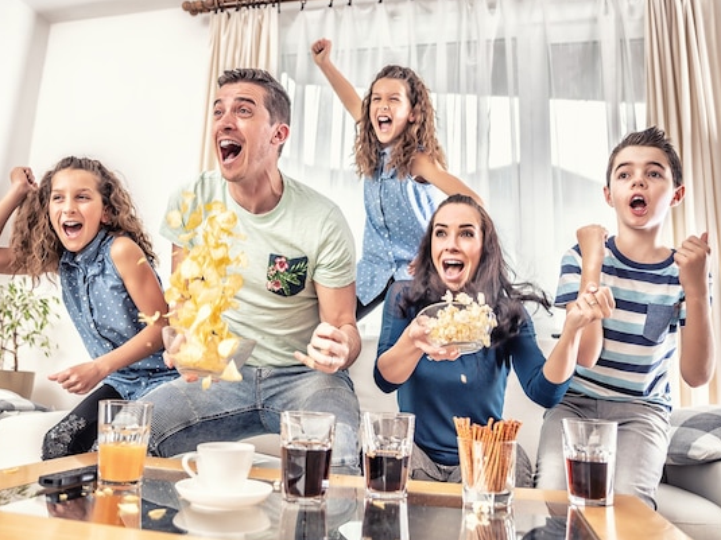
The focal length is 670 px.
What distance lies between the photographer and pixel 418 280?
2241 mm

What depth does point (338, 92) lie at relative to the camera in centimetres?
285

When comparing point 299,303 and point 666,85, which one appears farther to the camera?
point 666,85

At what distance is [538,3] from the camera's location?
2.79 metres

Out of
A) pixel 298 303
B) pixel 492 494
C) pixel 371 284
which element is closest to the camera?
pixel 492 494

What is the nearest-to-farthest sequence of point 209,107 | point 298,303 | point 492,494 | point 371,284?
point 492,494
point 298,303
point 371,284
point 209,107

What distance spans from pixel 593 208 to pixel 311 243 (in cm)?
120

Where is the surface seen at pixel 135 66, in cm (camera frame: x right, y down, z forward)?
(-108, -98, 321)

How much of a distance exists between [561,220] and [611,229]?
0.19 meters

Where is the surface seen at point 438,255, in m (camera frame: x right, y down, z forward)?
(0.26, -0.05, 2.23)

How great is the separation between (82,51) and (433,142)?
1.89 metres

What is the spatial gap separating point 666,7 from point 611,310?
4.78ft

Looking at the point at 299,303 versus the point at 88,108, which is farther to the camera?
the point at 88,108

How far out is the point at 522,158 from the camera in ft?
8.85

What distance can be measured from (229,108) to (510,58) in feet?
4.11

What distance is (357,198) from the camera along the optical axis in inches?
110

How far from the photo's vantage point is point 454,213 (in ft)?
7.64

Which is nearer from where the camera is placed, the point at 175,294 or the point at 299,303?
the point at 175,294

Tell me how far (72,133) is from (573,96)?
230cm

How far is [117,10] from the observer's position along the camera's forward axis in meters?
3.26

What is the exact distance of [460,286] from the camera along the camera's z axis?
2186mm

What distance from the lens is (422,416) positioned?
1.94 metres

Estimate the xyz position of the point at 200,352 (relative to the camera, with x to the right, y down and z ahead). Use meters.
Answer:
(-0.29, 0.15, 1.21)
